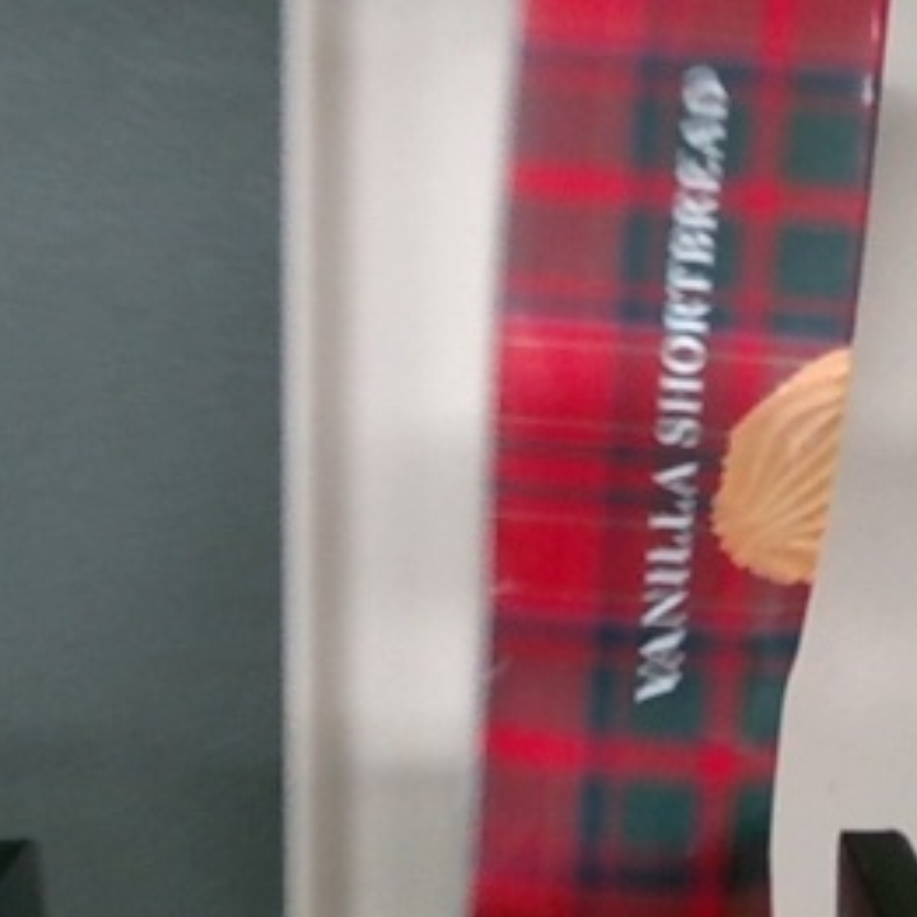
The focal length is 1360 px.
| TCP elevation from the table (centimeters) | 9 |
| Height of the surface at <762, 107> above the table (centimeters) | 10 |
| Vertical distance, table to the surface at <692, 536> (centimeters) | 10 |
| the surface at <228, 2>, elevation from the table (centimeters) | 0 |
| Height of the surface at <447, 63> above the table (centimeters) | 0 |
